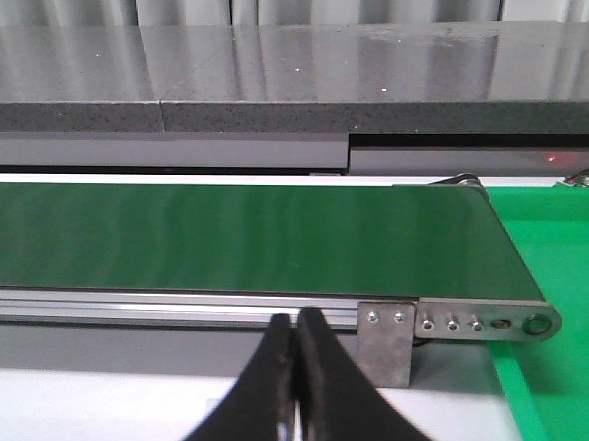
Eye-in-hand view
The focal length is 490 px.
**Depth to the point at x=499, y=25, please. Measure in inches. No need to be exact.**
Its depth is about 38 in.

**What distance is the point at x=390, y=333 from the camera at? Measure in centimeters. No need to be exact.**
Close to 29 cm.

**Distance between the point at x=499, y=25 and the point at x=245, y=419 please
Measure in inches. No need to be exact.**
About 42 in.

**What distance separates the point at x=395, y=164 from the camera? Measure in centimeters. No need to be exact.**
Roughly 59 cm.

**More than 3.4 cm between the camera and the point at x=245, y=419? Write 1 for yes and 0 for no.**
1

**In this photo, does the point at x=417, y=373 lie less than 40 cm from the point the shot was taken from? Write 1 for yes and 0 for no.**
1

